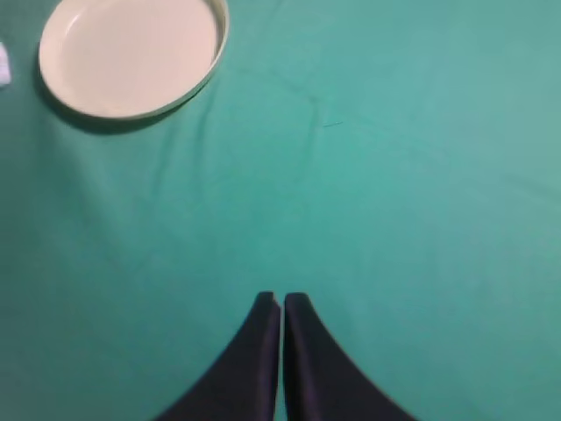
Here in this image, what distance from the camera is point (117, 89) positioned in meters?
0.443

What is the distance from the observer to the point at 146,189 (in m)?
0.404

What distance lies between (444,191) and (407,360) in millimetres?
138

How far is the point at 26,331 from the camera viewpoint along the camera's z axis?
375mm

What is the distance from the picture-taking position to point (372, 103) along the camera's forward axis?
0.404 metres

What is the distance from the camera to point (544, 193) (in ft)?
1.141

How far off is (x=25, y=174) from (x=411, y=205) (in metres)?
0.373

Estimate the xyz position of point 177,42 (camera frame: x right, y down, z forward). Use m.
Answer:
(-0.110, -0.160, 0.455)

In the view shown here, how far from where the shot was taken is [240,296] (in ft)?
1.163

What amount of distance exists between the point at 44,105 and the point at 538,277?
49.2 centimetres

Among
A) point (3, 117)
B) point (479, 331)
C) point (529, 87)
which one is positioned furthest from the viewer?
point (3, 117)

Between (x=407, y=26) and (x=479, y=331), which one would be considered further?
(x=407, y=26)

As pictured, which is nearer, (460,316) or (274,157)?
(460,316)

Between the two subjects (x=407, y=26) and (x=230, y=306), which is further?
(x=407, y=26)

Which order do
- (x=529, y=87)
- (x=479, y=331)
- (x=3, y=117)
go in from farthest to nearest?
(x=3, y=117), (x=529, y=87), (x=479, y=331)

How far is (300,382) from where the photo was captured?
74mm

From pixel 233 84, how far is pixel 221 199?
0.407ft

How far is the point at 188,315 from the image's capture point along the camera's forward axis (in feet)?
1.169

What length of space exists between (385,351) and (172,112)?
29.3cm

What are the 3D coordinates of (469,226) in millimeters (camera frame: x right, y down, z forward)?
(150, 26, 347)

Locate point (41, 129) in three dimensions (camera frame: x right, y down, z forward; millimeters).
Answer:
(-251, -68, 452)

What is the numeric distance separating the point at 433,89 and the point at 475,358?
0.233 meters

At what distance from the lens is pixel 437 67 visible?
0.409m
